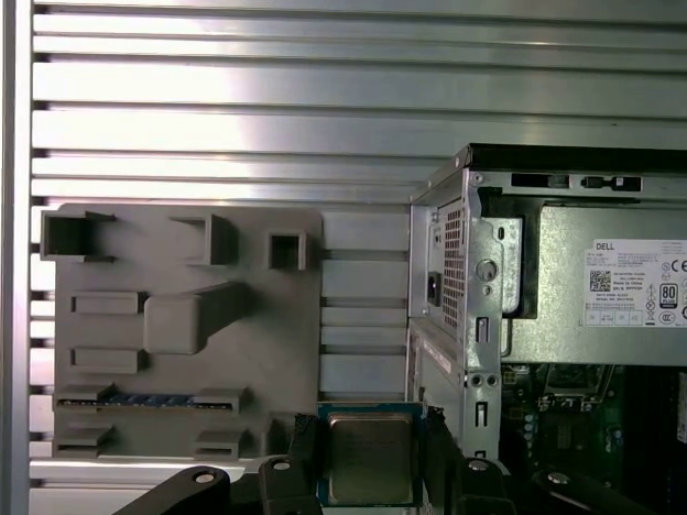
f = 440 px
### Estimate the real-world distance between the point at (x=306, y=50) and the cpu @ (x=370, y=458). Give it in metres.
0.328 m

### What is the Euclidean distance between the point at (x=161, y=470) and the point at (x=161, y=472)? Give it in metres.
0.002 m

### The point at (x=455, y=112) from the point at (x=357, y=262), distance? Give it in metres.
0.150 m

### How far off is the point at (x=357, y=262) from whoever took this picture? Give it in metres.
0.365 m

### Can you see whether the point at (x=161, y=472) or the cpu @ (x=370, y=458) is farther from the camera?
the point at (x=161, y=472)

